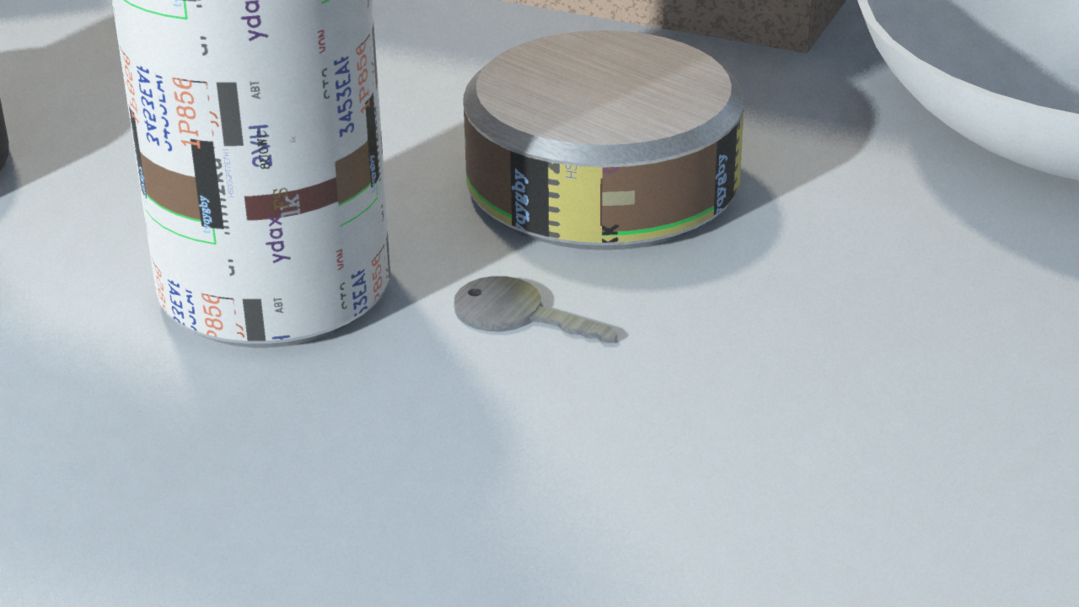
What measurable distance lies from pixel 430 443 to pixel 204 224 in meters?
0.08

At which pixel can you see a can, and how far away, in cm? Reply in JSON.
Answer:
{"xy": [603, 139], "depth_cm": 52.2}

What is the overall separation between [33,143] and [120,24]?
15.3 cm

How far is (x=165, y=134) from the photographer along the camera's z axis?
464 millimetres

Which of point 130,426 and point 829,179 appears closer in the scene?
point 130,426

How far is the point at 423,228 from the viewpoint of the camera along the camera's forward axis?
1.804ft

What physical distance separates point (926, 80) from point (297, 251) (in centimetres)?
19.6

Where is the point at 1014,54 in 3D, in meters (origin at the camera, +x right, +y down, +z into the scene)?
(0.164, -0.086, 0.631)

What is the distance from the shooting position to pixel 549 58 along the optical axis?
1.858ft

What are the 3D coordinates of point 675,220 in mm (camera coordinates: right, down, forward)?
(40, -24, 534)

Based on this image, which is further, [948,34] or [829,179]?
[948,34]

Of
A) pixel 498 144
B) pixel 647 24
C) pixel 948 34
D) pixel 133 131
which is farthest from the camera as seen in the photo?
pixel 647 24

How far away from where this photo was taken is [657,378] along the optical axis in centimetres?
48.3

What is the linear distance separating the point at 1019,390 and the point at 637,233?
0.12 metres

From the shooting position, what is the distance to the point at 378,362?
0.49 meters

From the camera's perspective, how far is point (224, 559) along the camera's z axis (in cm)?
42.5

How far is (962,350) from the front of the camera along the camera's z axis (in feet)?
1.62

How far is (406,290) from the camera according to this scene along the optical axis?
521 mm
